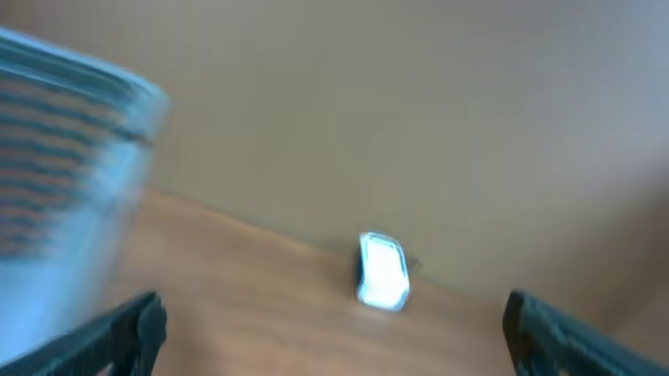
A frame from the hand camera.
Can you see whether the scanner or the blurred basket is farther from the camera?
The scanner is more distant.

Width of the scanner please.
9.8 cm, roughly.

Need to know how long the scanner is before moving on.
It's 14.6 cm long.

